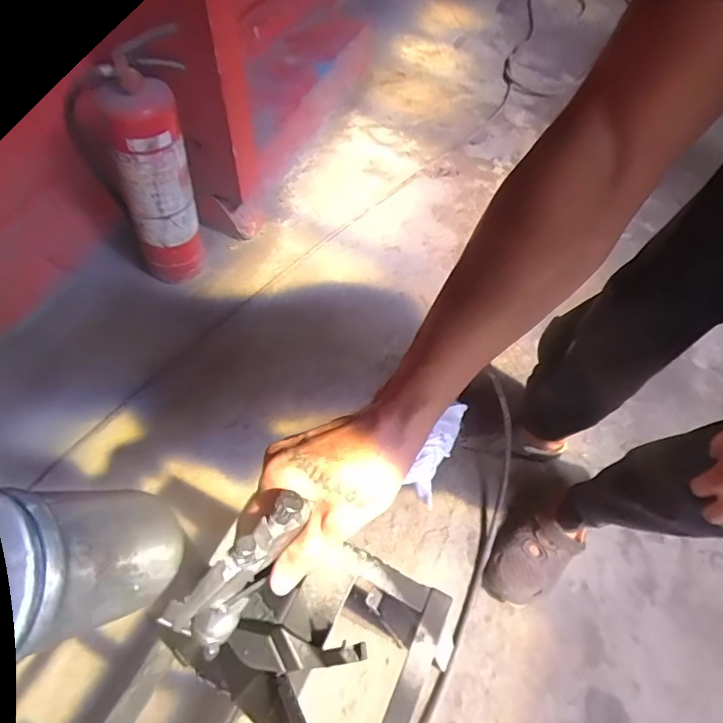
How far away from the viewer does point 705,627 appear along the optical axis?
83.0cm

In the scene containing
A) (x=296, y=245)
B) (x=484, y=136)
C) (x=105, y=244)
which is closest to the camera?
(x=105, y=244)

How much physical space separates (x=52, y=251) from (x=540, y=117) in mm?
1509

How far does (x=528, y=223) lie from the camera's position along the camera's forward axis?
298mm

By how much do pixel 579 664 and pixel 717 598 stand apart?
0.994 feet

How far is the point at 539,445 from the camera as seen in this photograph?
0.937m

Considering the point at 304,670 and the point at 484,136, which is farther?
the point at 484,136

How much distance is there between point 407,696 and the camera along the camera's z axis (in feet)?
1.562

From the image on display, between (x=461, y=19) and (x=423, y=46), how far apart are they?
27.4 centimetres

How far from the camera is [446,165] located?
4.664 ft

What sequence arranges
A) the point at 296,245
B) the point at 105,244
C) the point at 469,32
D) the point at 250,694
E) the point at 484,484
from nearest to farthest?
1. the point at 250,694
2. the point at 484,484
3. the point at 105,244
4. the point at 296,245
5. the point at 469,32

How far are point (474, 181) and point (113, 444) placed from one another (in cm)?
119.9

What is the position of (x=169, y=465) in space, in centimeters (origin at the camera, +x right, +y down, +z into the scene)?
(-35.9, 19.4, 86.3)

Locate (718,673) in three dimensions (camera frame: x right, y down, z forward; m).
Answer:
(0.616, 0.538, 0.796)

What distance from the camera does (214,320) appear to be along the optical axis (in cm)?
110.0

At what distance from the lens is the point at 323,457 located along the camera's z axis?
0.289 metres

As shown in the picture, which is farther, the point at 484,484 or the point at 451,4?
the point at 451,4

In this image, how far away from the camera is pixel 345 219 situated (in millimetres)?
1240

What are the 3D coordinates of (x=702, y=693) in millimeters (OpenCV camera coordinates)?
(575, 559, 776)

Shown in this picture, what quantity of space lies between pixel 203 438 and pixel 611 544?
81.6 centimetres

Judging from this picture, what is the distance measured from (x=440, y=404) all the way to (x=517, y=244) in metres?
0.116

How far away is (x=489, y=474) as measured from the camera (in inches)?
36.49
